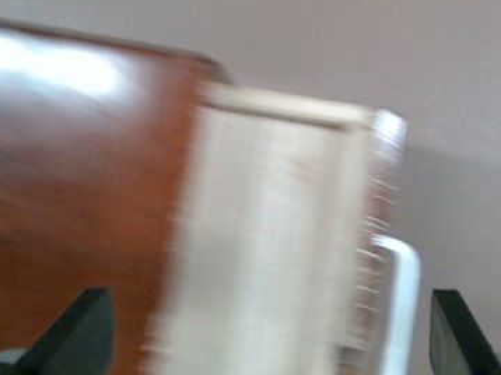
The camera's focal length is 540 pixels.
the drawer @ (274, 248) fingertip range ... 21.4 cm
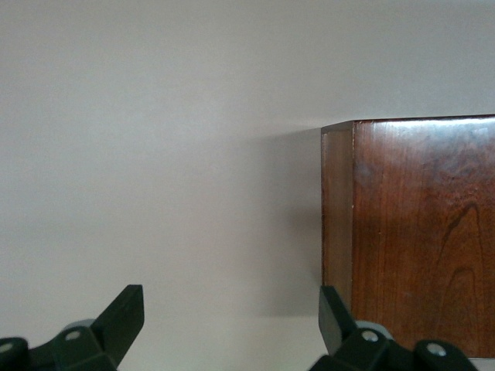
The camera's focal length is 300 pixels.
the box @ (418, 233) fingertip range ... 33.6 cm
